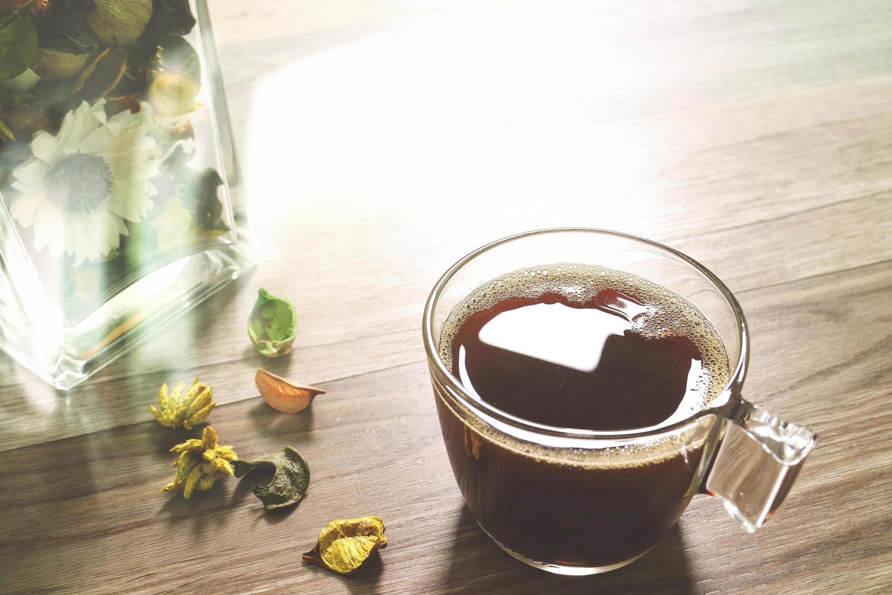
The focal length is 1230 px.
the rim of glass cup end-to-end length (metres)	0.084
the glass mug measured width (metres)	0.089
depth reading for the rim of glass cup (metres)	0.300
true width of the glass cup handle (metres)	0.021
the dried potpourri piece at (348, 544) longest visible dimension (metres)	0.024
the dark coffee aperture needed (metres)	0.081
